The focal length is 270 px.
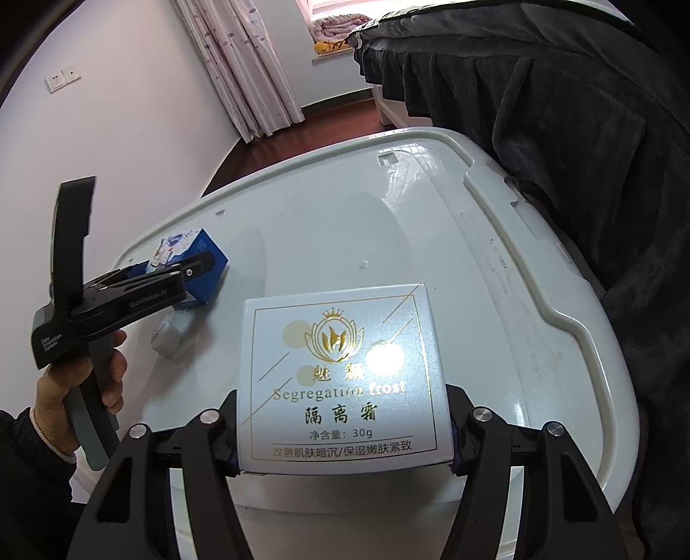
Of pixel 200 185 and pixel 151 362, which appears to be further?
pixel 200 185

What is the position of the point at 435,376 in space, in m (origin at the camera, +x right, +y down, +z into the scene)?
(0.025, 0.022, 0.072)

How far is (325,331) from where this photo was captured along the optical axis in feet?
0.261

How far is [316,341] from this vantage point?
0.078 m

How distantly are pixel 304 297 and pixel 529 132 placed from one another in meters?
0.241

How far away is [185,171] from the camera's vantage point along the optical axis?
984 millimetres

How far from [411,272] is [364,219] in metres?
0.074

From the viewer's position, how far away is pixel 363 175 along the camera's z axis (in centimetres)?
26.4

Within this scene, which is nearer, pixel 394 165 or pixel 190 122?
pixel 394 165

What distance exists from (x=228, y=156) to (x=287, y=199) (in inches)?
59.92

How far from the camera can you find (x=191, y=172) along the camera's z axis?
102.7 centimetres

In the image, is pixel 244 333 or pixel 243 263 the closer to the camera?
pixel 244 333

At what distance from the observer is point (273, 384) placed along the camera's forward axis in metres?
0.073

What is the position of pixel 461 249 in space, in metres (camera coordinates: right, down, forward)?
(0.081, -0.036, 0.176)

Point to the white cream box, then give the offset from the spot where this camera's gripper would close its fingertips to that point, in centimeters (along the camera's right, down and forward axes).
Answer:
(340, 378), offset (-0.3, -1.4, -5.7)

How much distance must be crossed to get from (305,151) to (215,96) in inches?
35.15

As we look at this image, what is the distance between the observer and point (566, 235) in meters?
0.174

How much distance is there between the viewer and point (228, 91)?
126.4 centimetres
